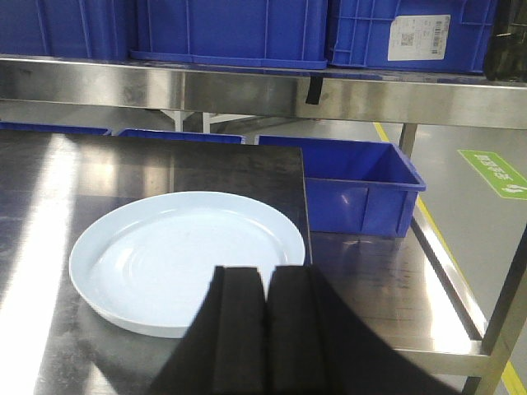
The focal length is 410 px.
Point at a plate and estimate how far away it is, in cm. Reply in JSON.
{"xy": [143, 262], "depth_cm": 35.0}
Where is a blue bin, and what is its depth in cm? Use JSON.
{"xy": [268, 33], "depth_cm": 73.6}
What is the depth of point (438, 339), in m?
0.80
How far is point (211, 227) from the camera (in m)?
0.40
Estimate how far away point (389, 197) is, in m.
1.09
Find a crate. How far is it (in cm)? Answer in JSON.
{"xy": [363, 184], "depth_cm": 107.7}
